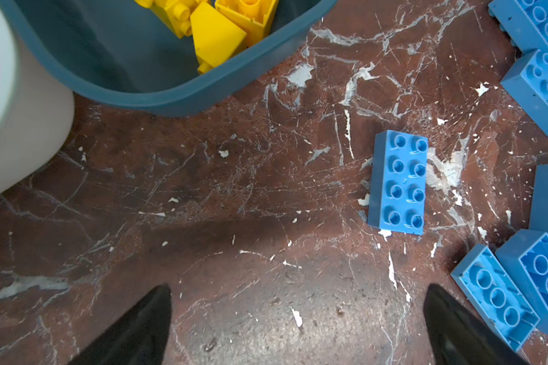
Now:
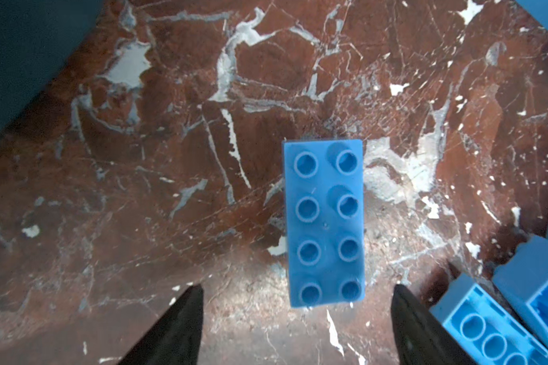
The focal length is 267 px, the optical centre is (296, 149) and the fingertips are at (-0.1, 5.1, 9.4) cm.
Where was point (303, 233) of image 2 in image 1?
[393, 181]
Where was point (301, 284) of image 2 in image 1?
[389, 211]
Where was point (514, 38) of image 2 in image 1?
[505, 109]
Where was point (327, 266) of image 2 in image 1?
[405, 203]
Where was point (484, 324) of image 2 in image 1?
[491, 278]
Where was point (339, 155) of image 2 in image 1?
[417, 141]
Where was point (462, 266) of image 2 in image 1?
[475, 242]
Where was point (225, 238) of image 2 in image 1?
[334, 186]
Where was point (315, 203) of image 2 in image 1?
[403, 163]
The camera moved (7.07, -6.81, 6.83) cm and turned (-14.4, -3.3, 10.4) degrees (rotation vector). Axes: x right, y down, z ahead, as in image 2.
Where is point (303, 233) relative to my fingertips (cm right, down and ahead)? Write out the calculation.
Match in image 1: (393, 181)
Lens distortion: small
Without the rotation = (393, 181) rotated by (14.4, 3.3, -10.4) degrees = (410, 94)
Disparity in y = 94 - 233 = -139 px
Pixels from centre = 94 - 149 = -55 px
Depth = (focal length × move down - pixels from centre × move ahead) / disparity = (267 × (-6.81) - (-55) × 6.83) / (-139) = (-1818.27 - (-375.65)) / (-139) = -1442.62 / (-139) = 10.4 cm
Right of the camera ≈ 0.3 cm
Down from the camera ≈ 3.1 cm
From the fingertips = (right, down, depth) - fingertips = (0.3, 3.1, 10.4) - (-0.1, 5.1, 9.4) = (0.4, -2.0, 1.0) cm
Would the fingertips close on that exact spot? no
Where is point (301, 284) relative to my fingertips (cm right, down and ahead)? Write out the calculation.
Match in image 1: (389, 211)
Lens distortion: small
Without the rotation = (389, 211) rotated by (14.4, 3.3, -10.4) degrees = (408, 125)
Disparity in y = 125 - 284 = -159 px
Pixels from centre = 125 - 149 = -24 px
Depth = (focal length × move down - pixels from centre × move ahead) / disparity = (267 × (-6.81) - (-24) × 6.83) / (-159) = (-1818.27 - (-163.92)) / (-159) = -1654.35 / (-159) = 10.4 cm
Right of the camera ≈ 0.2 cm
Down from the camera ≈ 4.9 cm
From the fingertips = (right, down, depth) - fingertips = (0.2, 4.9, 10.4) - (-0.1, 5.1, 9.4) = (0.3, -0.2, 1.0) cm
Would the fingertips close on that exact spot? maybe
